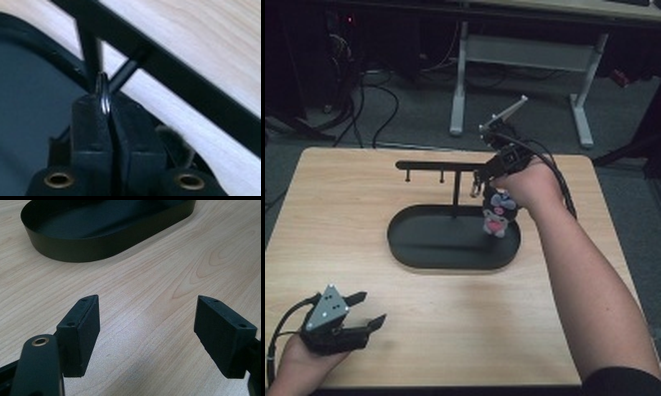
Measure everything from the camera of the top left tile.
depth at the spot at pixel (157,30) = 32 cm
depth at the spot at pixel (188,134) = 30 cm
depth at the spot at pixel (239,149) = 30 cm
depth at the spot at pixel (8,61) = 30 cm
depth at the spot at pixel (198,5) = 33 cm
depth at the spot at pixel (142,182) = 8 cm
